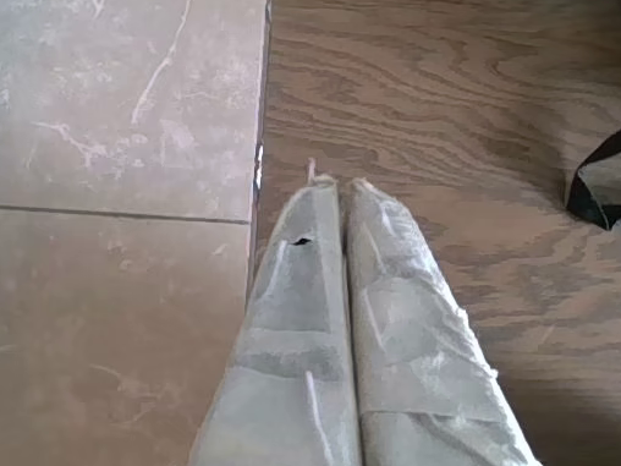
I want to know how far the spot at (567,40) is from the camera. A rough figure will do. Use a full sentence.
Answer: The spot at (567,40) appears at a camera distance of 653 millimetres.
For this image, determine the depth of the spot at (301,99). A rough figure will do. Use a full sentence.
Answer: The camera sees the spot at (301,99) at a depth of 644 millimetres.
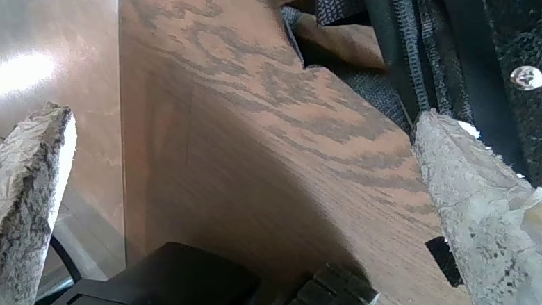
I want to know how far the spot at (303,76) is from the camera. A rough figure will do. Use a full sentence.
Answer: The spot at (303,76) appears at a camera distance of 395 millimetres.
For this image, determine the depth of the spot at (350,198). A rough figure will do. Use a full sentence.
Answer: The camera sees the spot at (350,198) at a depth of 426 millimetres.
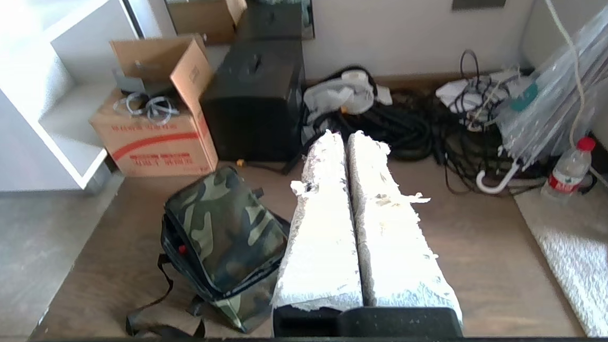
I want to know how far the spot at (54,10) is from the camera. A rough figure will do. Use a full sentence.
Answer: The spot at (54,10) appears at a camera distance of 987 millimetres.
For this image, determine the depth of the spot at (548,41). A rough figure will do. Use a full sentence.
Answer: The camera sees the spot at (548,41) at a depth of 1033 millimetres.
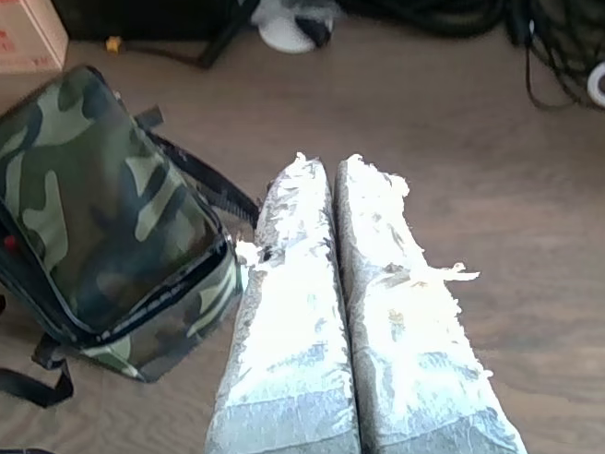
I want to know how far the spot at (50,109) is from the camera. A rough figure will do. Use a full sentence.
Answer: The spot at (50,109) appears at a camera distance of 687 millimetres.
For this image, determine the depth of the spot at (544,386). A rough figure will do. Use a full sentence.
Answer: The camera sees the spot at (544,386) at a depth of 704 millimetres.
